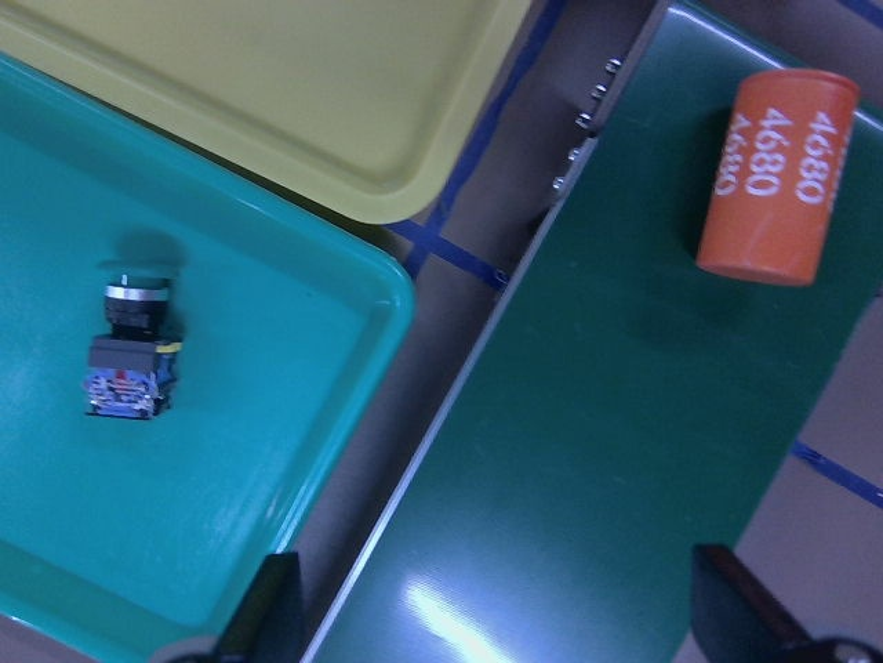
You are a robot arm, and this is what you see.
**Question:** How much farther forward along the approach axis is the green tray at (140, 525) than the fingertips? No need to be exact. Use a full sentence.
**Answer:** Along the tool axis, the green tray at (140, 525) sits beyond the tool tip by 18 cm.

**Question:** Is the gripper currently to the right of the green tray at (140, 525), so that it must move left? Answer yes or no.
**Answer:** yes

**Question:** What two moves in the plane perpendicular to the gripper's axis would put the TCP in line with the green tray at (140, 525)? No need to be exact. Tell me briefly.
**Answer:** The gripper should go 18 cm left and 7 cm down.

